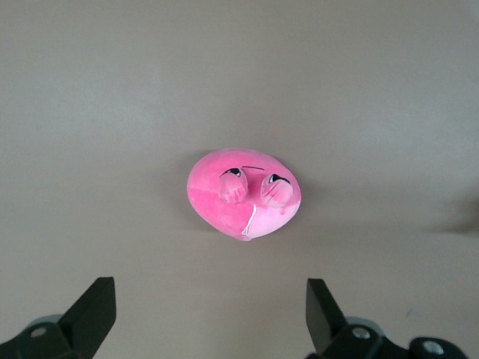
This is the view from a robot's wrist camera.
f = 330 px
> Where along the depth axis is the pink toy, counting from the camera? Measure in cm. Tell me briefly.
Approximately 44.0 centimeters.
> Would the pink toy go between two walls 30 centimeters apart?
yes
